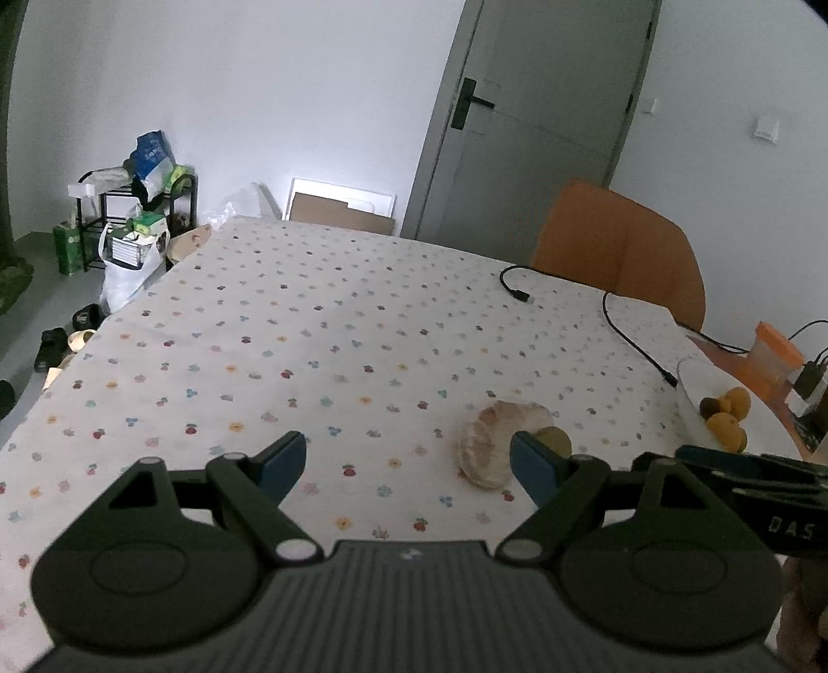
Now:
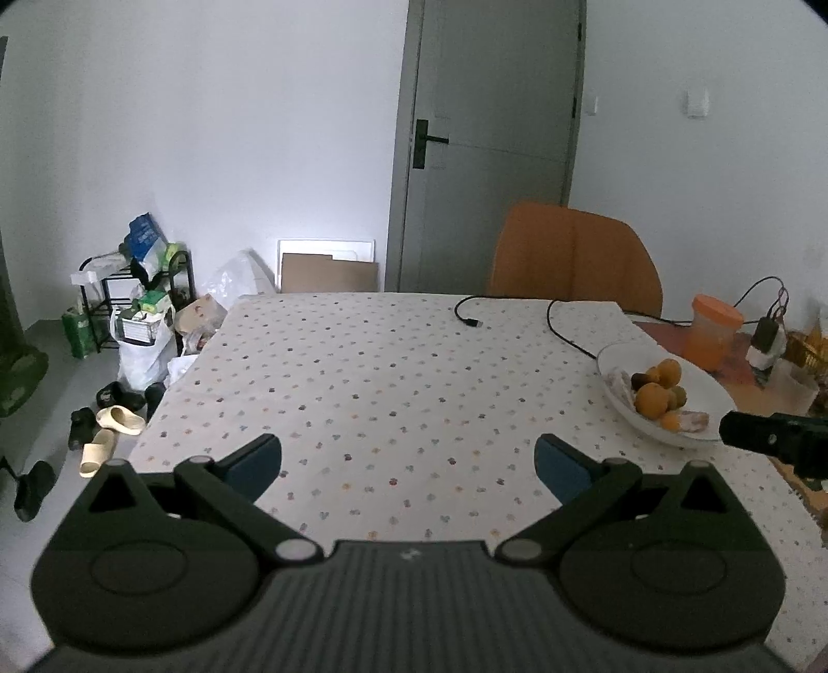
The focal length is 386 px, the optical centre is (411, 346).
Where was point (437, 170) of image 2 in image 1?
[476, 135]
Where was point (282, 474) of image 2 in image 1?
hidden
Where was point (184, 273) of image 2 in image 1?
[187, 198]
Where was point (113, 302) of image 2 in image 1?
[108, 220]
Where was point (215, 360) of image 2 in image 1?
[179, 286]
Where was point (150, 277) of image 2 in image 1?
[150, 197]
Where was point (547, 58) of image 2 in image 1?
[612, 47]
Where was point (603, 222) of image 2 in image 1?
[658, 221]
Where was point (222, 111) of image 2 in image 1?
[259, 35]
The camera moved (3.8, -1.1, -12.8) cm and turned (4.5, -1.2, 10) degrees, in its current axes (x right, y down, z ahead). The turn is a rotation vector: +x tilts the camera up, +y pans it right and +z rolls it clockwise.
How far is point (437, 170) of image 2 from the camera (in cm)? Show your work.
Match in image 1: (476, 135)
Lens distortion: too large to triangulate
Depth by eye ≈ 162.1 cm
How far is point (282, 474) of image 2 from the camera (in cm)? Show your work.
Match in image 1: hidden, so can't triangulate
Depth by eye ≈ 28.7 cm
